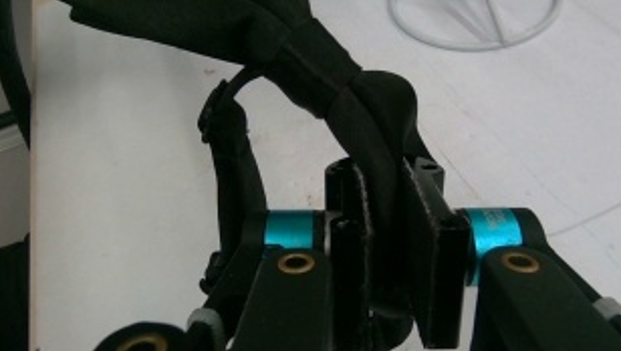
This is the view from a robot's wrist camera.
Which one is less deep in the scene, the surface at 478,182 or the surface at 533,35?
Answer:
The surface at 478,182 is in front.
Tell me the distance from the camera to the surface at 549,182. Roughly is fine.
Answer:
It's roughly 248 millimetres from the lens.
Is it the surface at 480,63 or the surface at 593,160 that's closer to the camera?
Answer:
Going with the surface at 593,160.
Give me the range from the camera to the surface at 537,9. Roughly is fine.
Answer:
Around 337 millimetres.
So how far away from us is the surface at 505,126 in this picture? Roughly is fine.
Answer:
278 millimetres, roughly.
